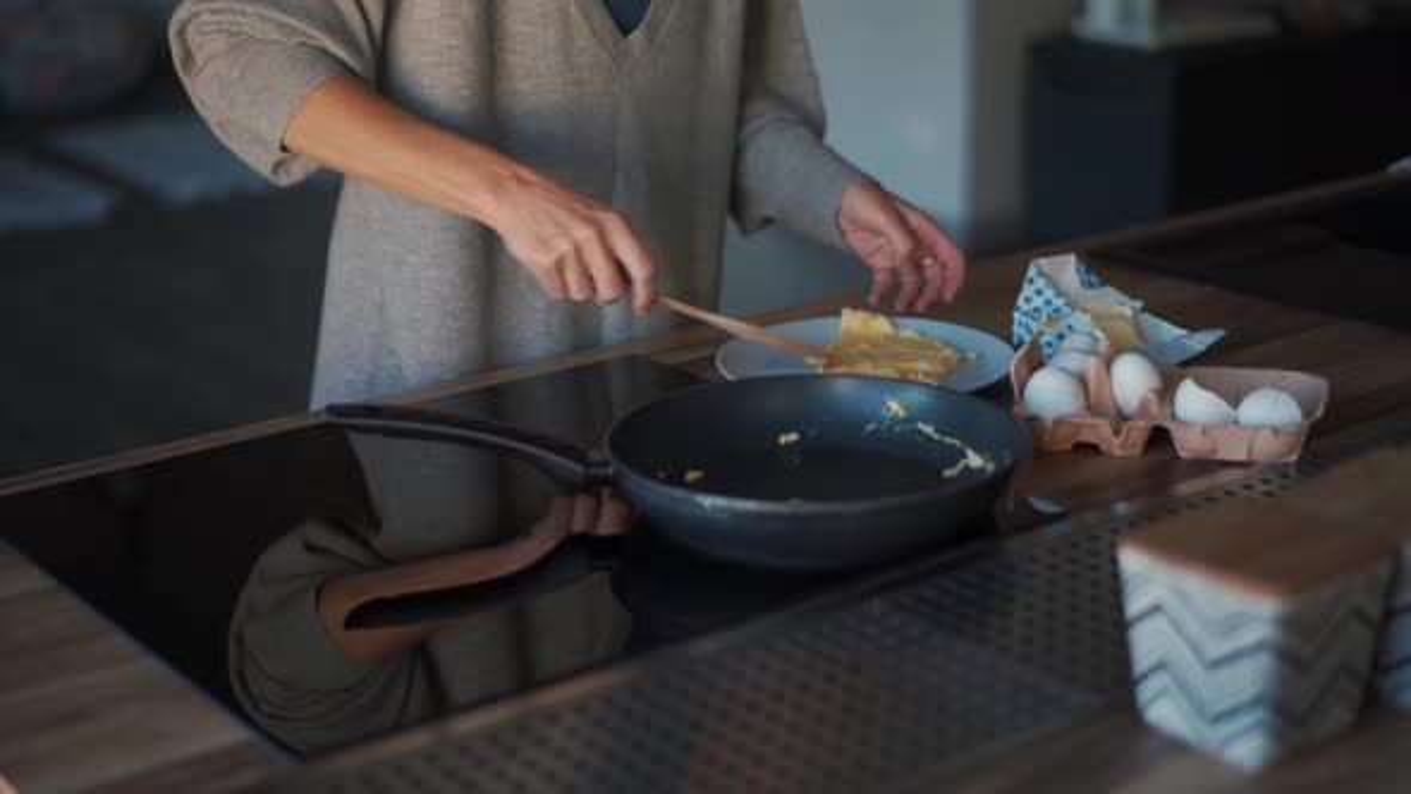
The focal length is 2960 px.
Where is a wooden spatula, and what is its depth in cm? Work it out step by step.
Location: (744, 328)
Endpoints: (658, 300), (821, 357)
Span in pixels = √((821 − 658)² + (357 − 300)²) = 173 px
True span ≈ 13.3 cm
Depth = focal length × true span ÷ span in pixels = 2960 × 13.3 ÷ 173 = 227.6 cm
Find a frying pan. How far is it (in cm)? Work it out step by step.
Location: (771, 462)
Endpoints: (331, 419), (1010, 472)
Span in pixels = √((1010 − 331)² + (472 − 419)²) = 681 px
True span ≈ 46.7 cm
Depth = focal length × true span ÷ span in pixels = 2960 × 46.7 ÷ 681 = 203.0 cm
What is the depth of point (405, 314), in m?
2.502
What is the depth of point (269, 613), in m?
1.894
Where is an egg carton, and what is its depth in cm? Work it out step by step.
Location: (1163, 412)
Endpoints: (1015, 405), (1321, 417)
Span in pixels = √((1321 − 1015)² + (417 − 405)²) = 306 px
True span ≈ 21.6 cm
Depth = focal length × true span ÷ span in pixels = 2960 × 21.6 ÷ 306 = 208.9 cm
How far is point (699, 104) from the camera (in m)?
2.612
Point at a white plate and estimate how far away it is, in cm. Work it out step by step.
Location: (826, 333)
Endpoints: (716, 352), (1012, 352)
Span in pixels = 1012 − 716 = 296 px
True span ≈ 23.0 cm
Depth = focal length × true span ÷ span in pixels = 2960 × 23.0 ÷ 296 = 230.0 cm
